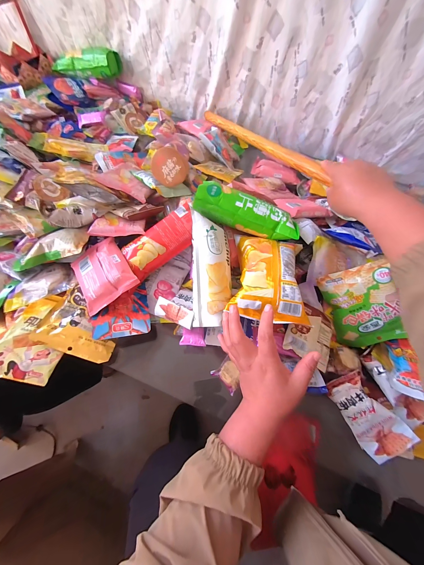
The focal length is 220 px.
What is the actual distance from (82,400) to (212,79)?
111.9cm

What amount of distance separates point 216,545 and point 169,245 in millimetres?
423

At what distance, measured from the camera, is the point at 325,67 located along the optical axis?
53.9cm

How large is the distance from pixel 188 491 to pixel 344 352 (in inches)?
13.08

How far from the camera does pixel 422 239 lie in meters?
0.252

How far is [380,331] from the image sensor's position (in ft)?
1.331

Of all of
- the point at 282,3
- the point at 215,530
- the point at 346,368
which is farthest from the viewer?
the point at 282,3

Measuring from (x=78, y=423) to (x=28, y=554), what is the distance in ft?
1.348

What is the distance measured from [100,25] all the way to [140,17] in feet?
0.454

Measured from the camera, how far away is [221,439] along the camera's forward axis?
30.3 centimetres

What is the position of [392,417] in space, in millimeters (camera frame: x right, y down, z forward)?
(290, 218, 348)

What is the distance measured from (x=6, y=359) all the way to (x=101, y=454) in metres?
0.603

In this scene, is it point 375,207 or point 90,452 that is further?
point 90,452

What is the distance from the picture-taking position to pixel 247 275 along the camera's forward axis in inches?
14.31

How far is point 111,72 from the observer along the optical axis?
0.674m

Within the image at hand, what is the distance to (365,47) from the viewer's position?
1.558ft

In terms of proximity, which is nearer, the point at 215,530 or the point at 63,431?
the point at 215,530

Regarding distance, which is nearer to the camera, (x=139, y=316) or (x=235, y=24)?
(x=139, y=316)

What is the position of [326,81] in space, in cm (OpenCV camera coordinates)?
(29.6, -51.9, 55.8)

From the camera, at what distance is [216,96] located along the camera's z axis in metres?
0.678

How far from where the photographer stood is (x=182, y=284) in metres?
0.481

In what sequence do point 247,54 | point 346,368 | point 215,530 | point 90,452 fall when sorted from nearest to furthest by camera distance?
point 215,530 → point 346,368 → point 247,54 → point 90,452

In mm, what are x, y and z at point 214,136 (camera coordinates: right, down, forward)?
(7, -395, 585)
